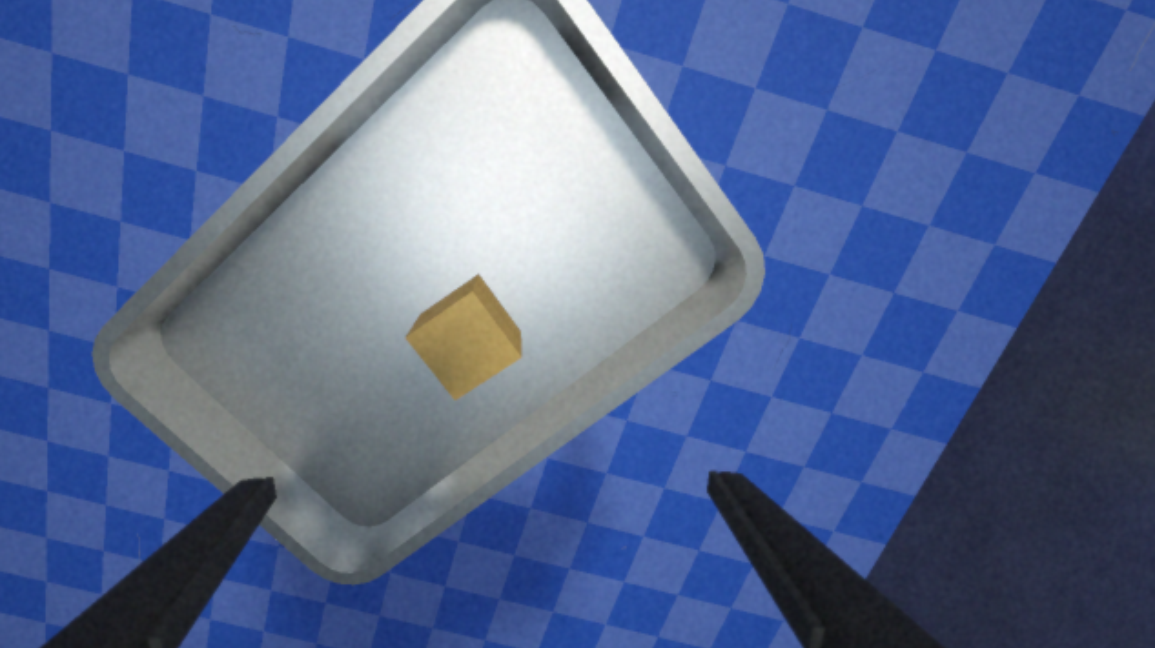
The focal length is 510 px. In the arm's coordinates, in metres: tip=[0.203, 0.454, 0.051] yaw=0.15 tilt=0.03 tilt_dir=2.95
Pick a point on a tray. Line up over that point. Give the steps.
Tray: at (399, 222)
Spot straight below the gripper: (503, 345)
Error right in the image: about -0.043 m
Error up in the image: about 0.042 m
Image right, in the arm's axes = (cos(yaw), sin(yaw)) = (cos(0.15), sin(0.15)) = (0.989, 0.149)
Image up, in the arm's axes = (-sin(yaw), cos(yaw)) = (-0.149, 0.989)
Move = error right * image right + error up * image up = -0.043 * (0.989, 0.149) + 0.042 * (-0.149, 0.989) = (-0.049, 0.035) m
Target = tip + move = (0.203, 0.454) + (-0.049, 0.035) = (0.154, 0.489) m
Distance to move = sqrt((-0.049)^2 + 0.035^2) = 0.060 m
Lined up to begin with (within 0.02 m)? 0.060 >= 0.02, so no
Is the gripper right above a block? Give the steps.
Block: at (467, 337)
Spot straight below the gripper: (503, 345)
Error right in the image: about -0.014 m
Error up in the image: about 0.003 m
Image right, in the arm's axes = (cos(yaw), sin(yaw)) = (cos(0.15), sin(0.15)) = (0.989, 0.149)
Image up, in the arm's axes = (-sin(yaw), cos(yaw)) = (-0.149, 0.989)
Move = error right * image right + error up * image up = -0.014 * (0.989, 0.149) + 0.003 * (-0.149, 0.989) = (-0.014, 0.001) m
Target = tip + move = (0.203, 0.454) + (-0.014, 0.001) = (0.189, 0.455) m
Distance to move = sqrt((-0.014)^2 + 0.001^2) = 0.014 m
Lined up (within 0.02 m)? 0.014 < 0.02, so yes
